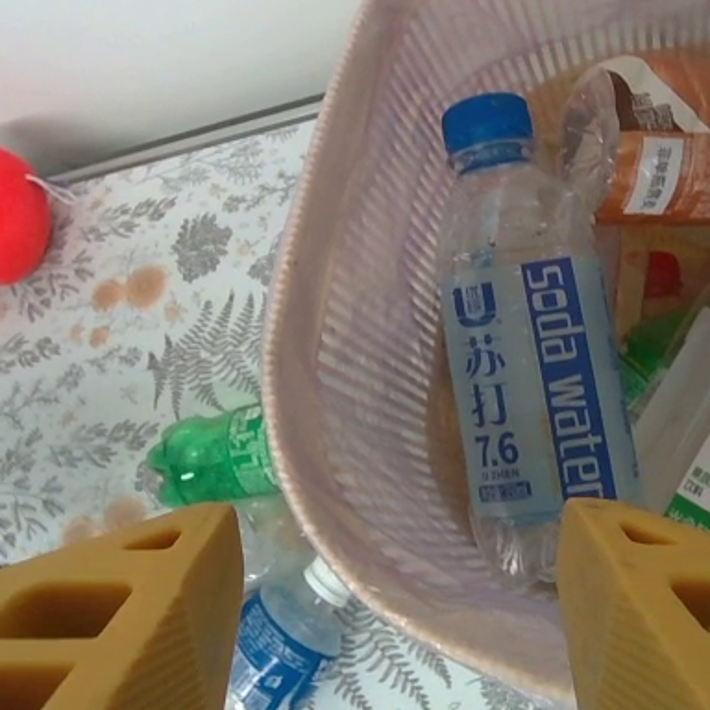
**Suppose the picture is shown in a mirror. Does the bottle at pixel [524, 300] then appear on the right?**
no

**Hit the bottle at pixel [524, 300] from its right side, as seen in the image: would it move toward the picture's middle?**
yes

